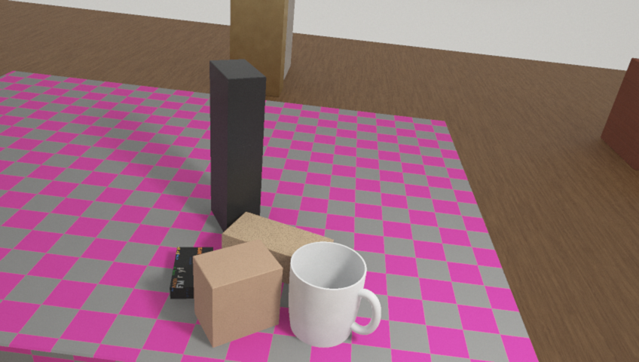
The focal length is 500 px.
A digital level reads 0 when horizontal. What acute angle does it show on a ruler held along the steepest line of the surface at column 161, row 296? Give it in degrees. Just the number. 0
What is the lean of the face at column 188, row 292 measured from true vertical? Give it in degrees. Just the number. 0
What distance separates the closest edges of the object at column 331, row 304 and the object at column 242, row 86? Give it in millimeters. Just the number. 166
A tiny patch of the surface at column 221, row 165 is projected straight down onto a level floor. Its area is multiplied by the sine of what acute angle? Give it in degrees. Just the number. 0
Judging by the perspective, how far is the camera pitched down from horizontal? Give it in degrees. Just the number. 29
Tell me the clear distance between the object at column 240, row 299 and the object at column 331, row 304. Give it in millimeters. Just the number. 9
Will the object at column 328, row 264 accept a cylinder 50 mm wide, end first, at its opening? Yes
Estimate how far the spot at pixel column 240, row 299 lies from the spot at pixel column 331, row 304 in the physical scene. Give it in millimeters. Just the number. 102
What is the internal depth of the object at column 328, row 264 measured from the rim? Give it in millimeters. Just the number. 89
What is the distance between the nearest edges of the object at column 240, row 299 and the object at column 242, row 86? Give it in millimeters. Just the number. 131
